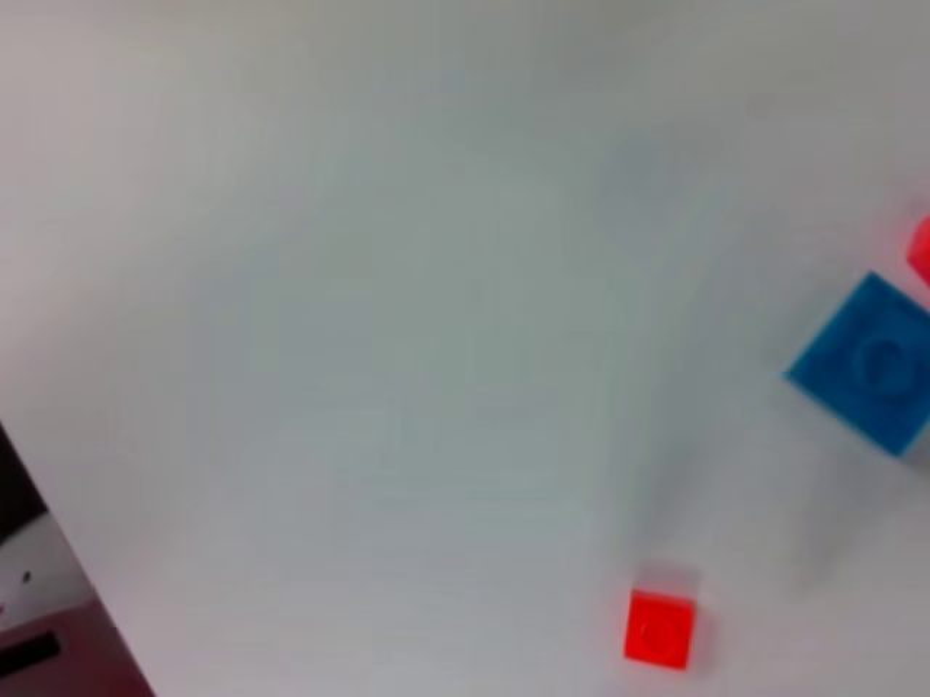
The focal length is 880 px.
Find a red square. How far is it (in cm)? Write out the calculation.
Position in the image: (661, 629)
Edges: (654, 665), (664, 594)
Size in pixels = sqrt((664 - 654)**2 + (665 - 594)**2) = 72 px
True size ~ 1.7 cm
Depth = focal length * true size / size in pixels = 880 * 1.7 / 72 = 20.8 cm
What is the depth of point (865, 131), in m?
0.226
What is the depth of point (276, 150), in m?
0.251
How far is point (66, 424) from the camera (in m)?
0.255
